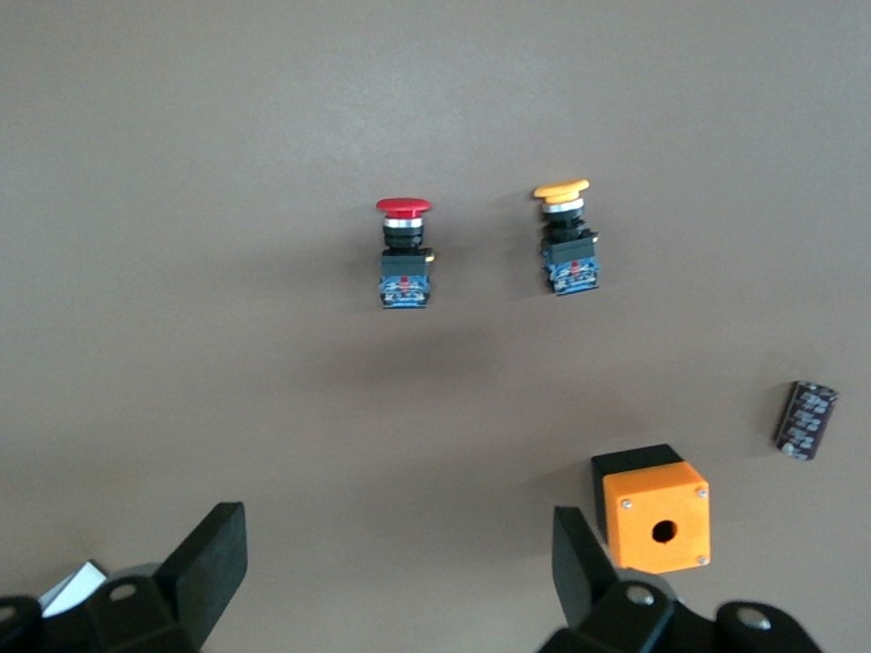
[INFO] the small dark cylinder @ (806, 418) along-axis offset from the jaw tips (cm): 26.7
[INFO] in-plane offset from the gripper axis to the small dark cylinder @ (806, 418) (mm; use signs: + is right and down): [321, 47]
